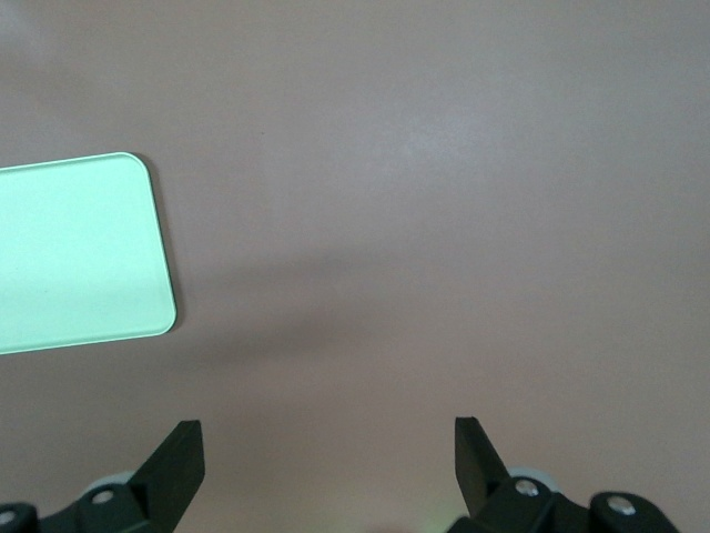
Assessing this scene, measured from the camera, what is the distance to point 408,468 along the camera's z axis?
674 millimetres

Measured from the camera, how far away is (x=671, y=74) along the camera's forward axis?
57.2 cm

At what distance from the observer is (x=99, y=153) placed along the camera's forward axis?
60.0cm

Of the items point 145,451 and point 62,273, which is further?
point 145,451

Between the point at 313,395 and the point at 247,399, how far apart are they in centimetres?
10.1

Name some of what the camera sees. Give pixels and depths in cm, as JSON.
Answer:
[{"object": "light-green rectangular tray", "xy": [78, 255], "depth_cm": 62.0}]

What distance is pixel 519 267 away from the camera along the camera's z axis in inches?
24.37

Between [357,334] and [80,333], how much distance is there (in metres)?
0.416

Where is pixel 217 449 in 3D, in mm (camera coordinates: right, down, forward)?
(-221, 285, 673)

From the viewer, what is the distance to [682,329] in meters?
0.630

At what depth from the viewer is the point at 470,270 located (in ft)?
2.036

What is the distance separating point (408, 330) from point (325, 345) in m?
0.126

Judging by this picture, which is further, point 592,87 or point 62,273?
point 62,273

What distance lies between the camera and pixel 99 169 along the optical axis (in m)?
0.600

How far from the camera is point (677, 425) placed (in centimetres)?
65.6

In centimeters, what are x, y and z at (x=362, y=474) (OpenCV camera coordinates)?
(0.7, 32.7, 67.7)

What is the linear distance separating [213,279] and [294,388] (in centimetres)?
20.4
